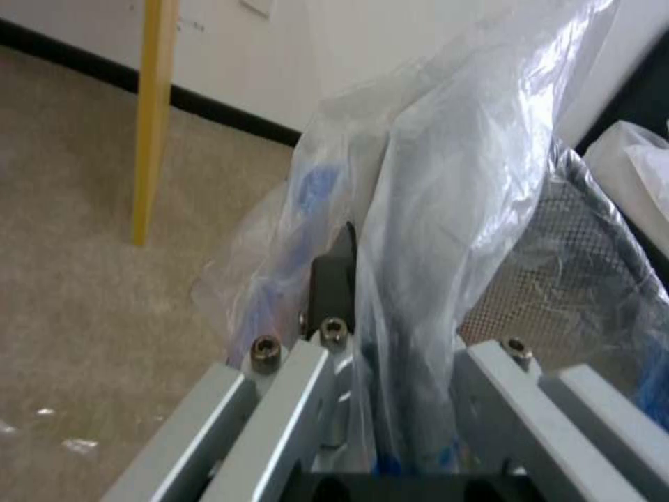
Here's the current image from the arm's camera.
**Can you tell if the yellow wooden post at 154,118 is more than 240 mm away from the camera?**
Yep

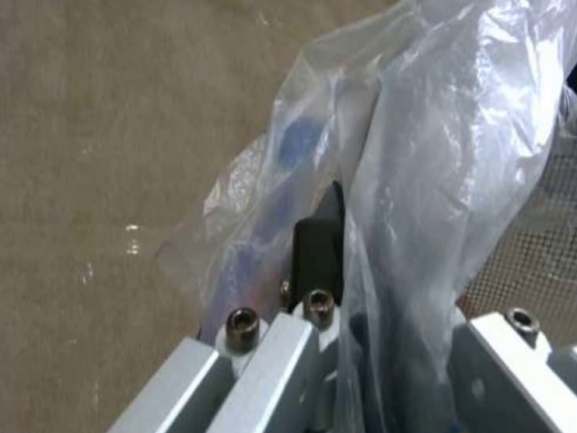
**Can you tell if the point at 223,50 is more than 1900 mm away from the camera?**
Nope

